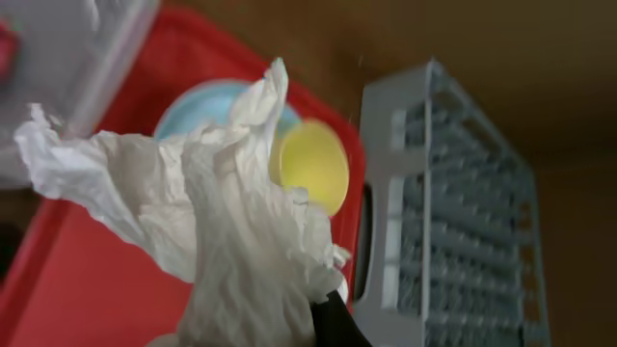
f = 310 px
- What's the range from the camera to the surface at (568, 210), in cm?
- Somewhere near 64.3 cm.
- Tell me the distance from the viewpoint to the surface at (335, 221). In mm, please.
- Around 373 mm.
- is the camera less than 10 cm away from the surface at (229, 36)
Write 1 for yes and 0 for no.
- 0
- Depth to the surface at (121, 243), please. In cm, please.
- The camera is 22.6 cm from the surface at (121, 243).
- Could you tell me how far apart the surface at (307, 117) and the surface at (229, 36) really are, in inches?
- approx 4.7 in
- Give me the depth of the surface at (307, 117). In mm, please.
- Maybe 371 mm.
